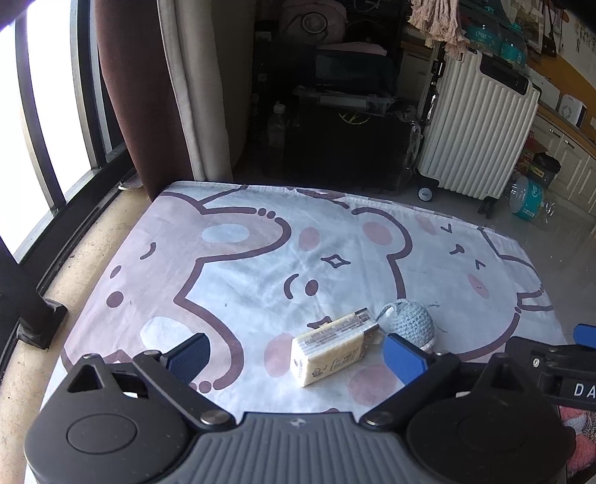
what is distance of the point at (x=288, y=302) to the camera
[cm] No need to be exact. 31 cm
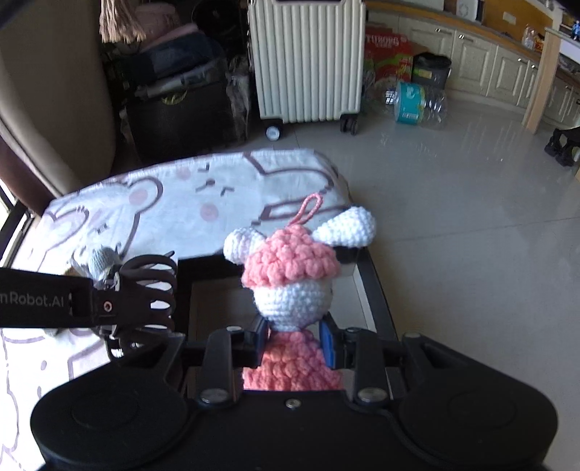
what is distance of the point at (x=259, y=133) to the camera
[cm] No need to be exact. 90 cm
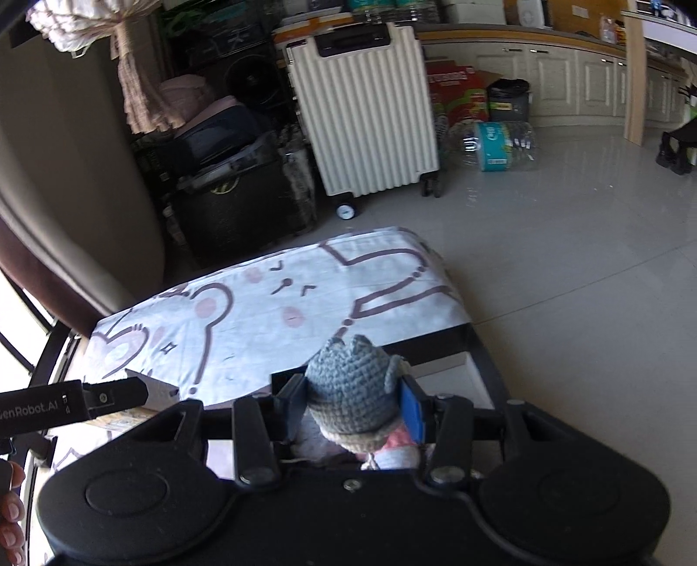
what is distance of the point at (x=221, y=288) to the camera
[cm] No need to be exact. 53 cm
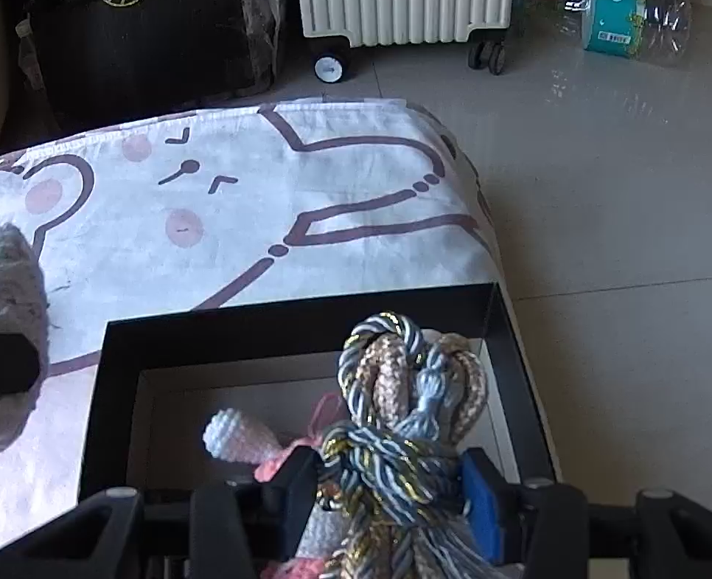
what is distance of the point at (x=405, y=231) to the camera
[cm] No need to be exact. 39 cm
